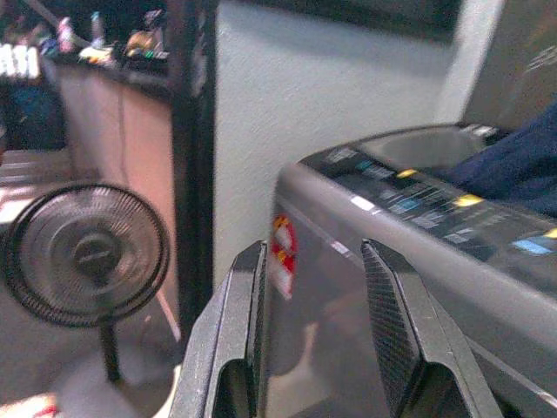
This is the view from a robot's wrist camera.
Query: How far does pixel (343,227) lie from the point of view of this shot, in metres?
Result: About 0.392 m.
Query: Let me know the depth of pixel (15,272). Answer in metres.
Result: About 0.748 m.
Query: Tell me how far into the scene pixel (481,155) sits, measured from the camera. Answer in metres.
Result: About 0.522 m.
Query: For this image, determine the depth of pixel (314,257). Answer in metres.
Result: About 0.447 m.
